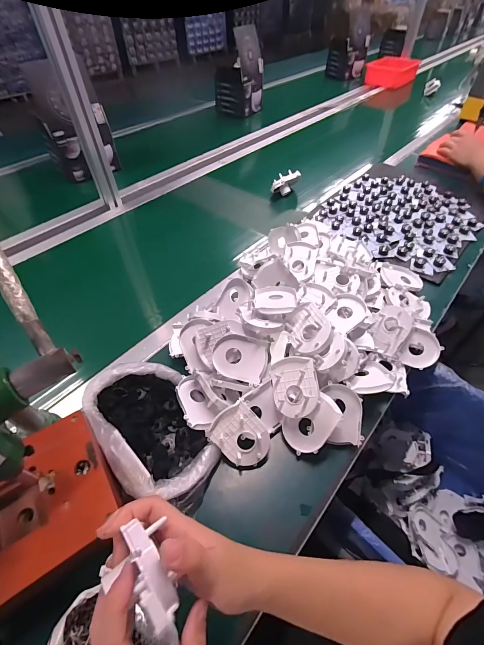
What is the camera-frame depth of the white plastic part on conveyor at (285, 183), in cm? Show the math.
Opposite edges: (297, 170), (281, 196)
Real size parallel to the image plane ~ 8.8 cm
Size in pixels = sqrt((297 - 281)**2 + (196 - 170)**2) = 31 px
Focal length ~ 310 px
Distance = focal length * real size / size in pixels = 310 * 8.8 / 31 = 88.0 cm
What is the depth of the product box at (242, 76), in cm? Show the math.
Opposite edges: (238, 26), (238, 117)
Real size parallel to the image plane ~ 38.5 cm
Size in pixels = 117 - 26 = 91 px
Distance = focal length * real size / size in pixels = 310 * 38.5 / 91 = 131.2 cm
